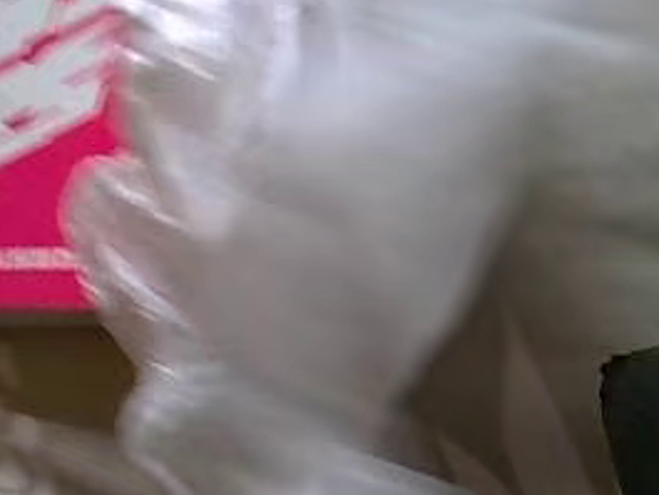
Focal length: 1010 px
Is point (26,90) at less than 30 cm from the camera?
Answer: yes
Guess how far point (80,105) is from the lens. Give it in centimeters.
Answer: 16.1 cm
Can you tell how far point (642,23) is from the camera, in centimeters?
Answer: 14.4 cm
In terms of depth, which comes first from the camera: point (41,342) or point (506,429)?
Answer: point (506,429)
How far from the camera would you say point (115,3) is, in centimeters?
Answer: 16.3 cm
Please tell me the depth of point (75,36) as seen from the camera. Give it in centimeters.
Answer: 16.4 cm
